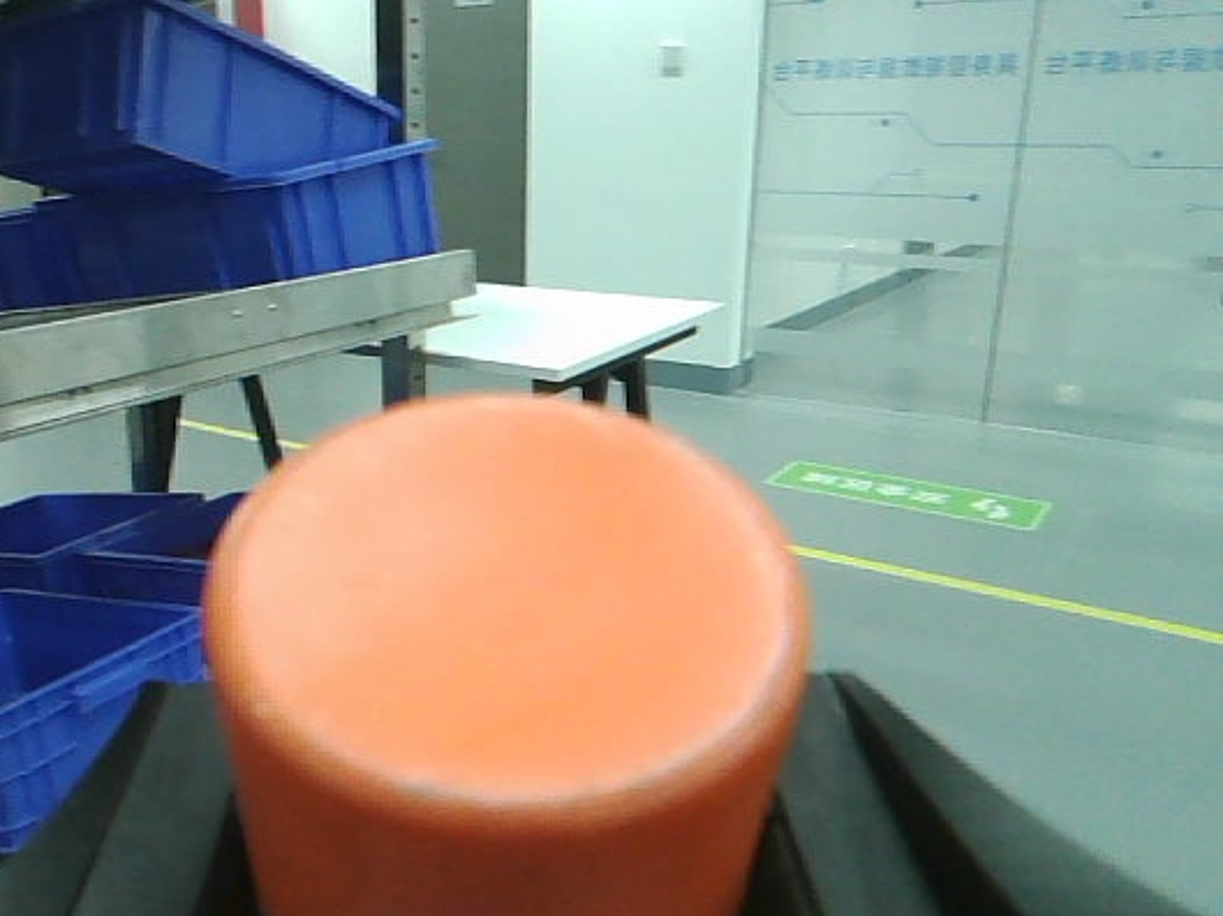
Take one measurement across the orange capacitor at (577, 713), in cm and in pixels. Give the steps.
Physical span ≈ 3.8 cm
Edges: (223, 713), (796, 713)
Apparent span = 796 − 223 = 573 px
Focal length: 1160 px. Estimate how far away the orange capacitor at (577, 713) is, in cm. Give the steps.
Depth = focal length × physical span ÷ apparent span = 1160 × 3.8 ÷ 573 = 7.7 cm
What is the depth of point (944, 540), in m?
3.307
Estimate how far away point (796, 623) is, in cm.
8.1
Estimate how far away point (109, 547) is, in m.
2.047
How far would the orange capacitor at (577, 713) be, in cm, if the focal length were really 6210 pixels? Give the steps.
Depth = focal length × physical span ÷ apparent span = 6210 × 3.8 ÷ 573 = 41.2 cm
